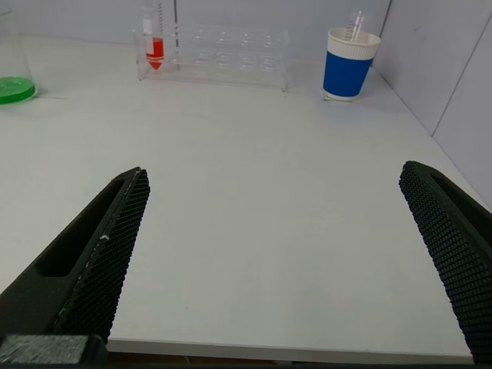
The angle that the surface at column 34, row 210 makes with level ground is 0°.
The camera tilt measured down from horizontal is 38°.
